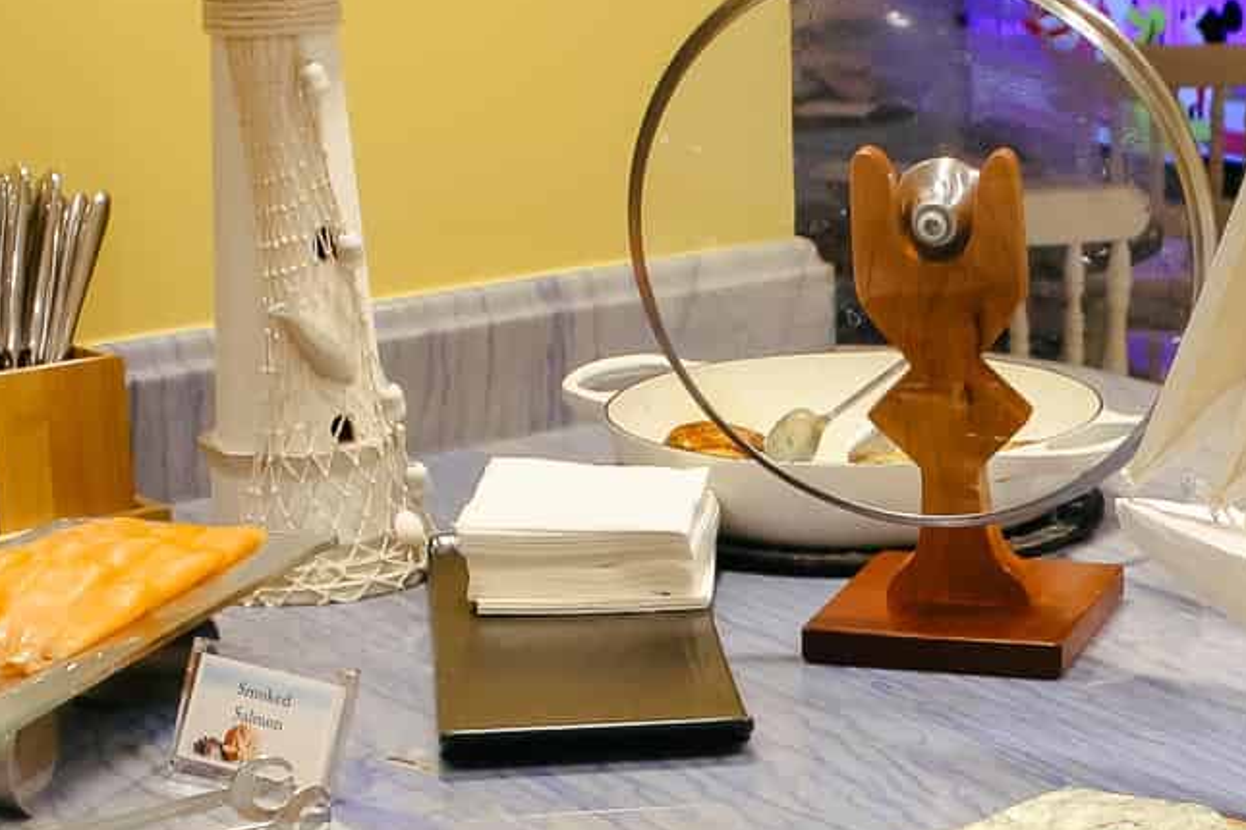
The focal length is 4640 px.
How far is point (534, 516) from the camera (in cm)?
248.9
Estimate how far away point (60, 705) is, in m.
2.316
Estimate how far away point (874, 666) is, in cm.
249.5
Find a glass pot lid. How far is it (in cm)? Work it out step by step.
Pixel: (937, 132)
Edges: (624, 201), (1210, 222)
Size in the image = √((1210 − 624)² + (222 − 201)²) = 586 px
Actual size ≈ 31.7 cm
Depth = focal length × actual size ÷ size in the image = 4640 × 31.7 ÷ 586 = 251.0 cm
